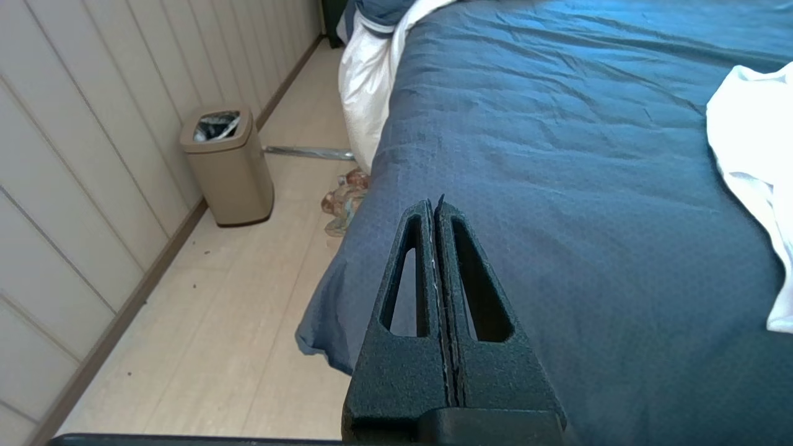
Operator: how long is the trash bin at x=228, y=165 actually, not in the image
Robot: approx. 0.326 m
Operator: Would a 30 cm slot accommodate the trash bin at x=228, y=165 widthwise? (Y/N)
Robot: Y
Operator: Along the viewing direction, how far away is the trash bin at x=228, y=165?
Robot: approx. 1.008 m
